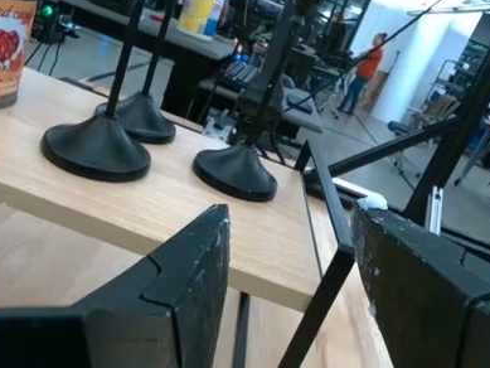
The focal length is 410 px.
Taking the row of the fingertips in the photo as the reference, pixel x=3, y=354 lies below it.
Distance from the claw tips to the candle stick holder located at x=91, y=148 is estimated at 18 centimetres.
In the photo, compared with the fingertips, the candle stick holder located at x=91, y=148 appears higher.
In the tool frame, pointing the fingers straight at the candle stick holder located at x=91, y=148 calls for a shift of 11 centimetres left and 3 centimetres down.
